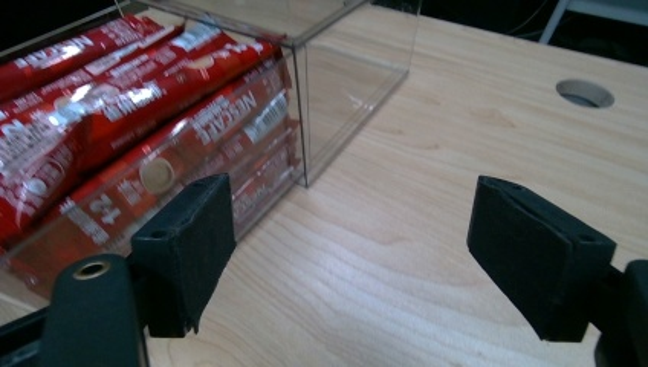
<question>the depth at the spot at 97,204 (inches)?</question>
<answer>5 inches.</answer>
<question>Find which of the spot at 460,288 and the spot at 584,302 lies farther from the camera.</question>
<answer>The spot at 460,288.</answer>
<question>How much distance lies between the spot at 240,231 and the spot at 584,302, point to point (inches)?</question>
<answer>7 inches.</answer>
